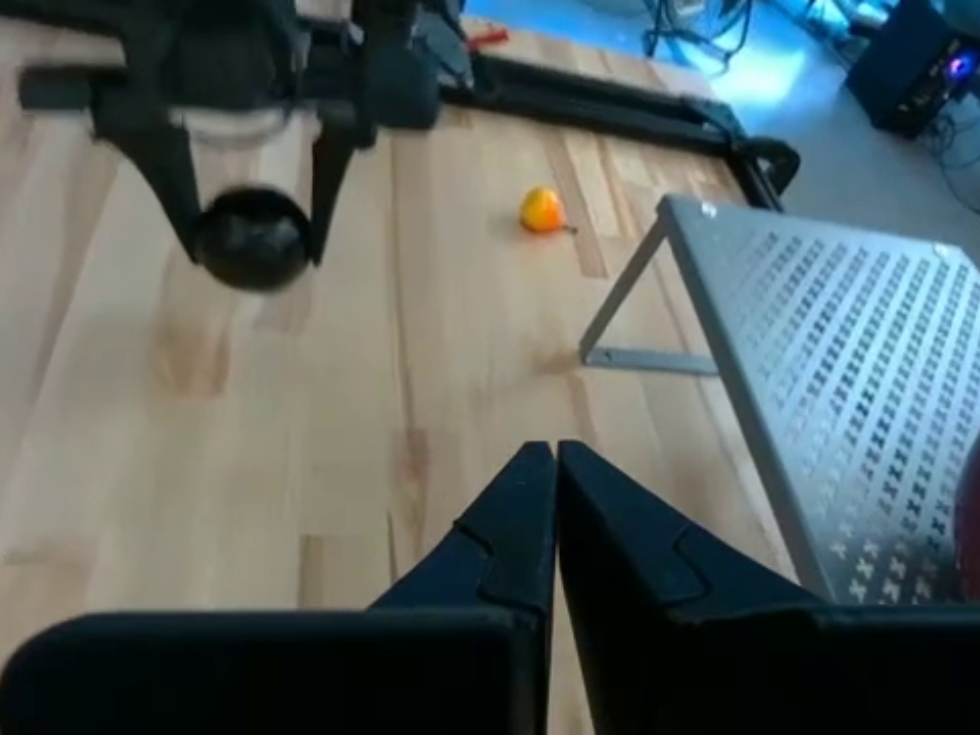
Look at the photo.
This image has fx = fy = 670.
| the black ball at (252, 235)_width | 57 mm |
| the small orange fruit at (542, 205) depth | 511 mm |
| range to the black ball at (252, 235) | 335 mm |
